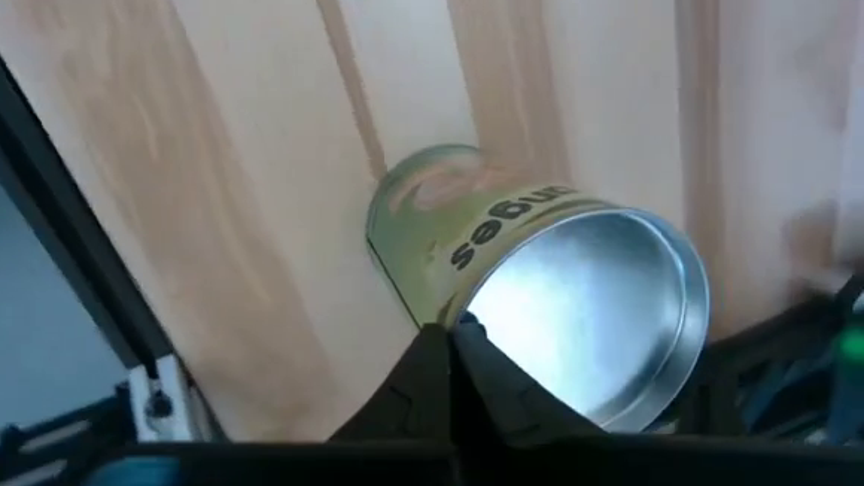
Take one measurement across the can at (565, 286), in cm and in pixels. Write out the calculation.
Actual size ~ 10.7 cm
Opposite edges: (381, 183), (696, 359)
Size in pixels = sqrt((696 - 381)**2 + (359 - 183)**2) = 361 px
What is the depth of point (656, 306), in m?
0.126
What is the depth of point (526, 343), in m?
0.125
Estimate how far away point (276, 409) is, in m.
0.187
